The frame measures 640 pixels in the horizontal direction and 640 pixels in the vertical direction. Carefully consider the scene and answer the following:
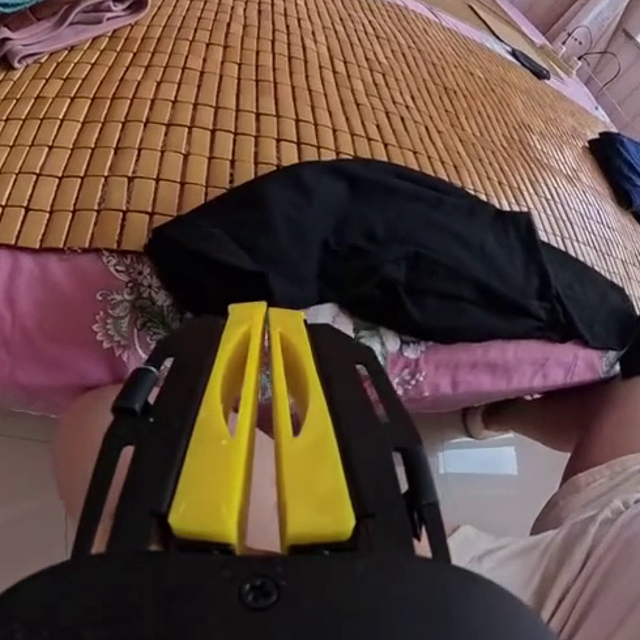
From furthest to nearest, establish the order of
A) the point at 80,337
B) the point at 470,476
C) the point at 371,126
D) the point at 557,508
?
the point at 470,476, the point at 371,126, the point at 557,508, the point at 80,337

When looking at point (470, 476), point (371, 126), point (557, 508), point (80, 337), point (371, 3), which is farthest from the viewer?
point (470, 476)

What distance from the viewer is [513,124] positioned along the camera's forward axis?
74.4 cm

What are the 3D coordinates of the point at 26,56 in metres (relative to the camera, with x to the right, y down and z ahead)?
(-0.414, -0.384, 0.333)

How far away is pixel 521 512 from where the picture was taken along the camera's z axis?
1.11 metres

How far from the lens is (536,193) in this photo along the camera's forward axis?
2.096 ft

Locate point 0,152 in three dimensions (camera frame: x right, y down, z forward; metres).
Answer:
(-0.363, -0.194, 0.291)

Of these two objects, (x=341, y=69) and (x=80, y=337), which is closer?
(x=80, y=337)

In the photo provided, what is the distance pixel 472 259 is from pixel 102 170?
18.09 inches

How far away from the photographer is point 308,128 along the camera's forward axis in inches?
17.88

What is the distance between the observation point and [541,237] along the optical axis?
584 mm

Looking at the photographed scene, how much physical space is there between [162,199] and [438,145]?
45.9cm

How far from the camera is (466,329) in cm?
42.1

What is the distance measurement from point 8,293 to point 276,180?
0.941 ft

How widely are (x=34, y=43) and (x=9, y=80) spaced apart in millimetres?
83

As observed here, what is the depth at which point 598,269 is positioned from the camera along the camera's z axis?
633 millimetres

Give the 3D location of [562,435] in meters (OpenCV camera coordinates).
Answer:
(0.549, 0.259, 0.714)

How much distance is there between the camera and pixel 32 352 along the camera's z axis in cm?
26.7

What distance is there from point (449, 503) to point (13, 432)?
1.19 metres

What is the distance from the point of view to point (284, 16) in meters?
0.58

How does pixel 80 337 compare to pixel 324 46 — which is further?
pixel 324 46

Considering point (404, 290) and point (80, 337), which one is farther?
point (404, 290)

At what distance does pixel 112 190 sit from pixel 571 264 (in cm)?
71.5
